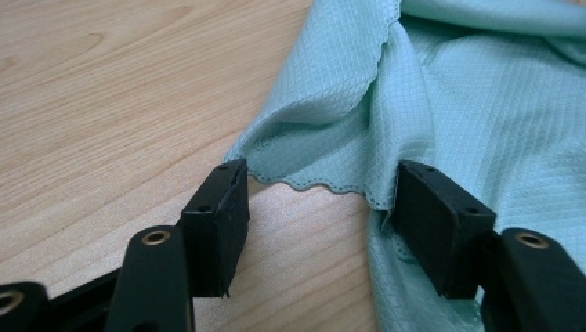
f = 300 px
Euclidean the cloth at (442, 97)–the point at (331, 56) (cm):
6
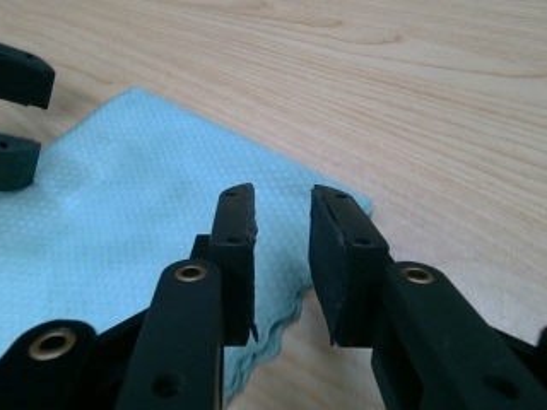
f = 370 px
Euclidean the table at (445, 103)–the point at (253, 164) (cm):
9
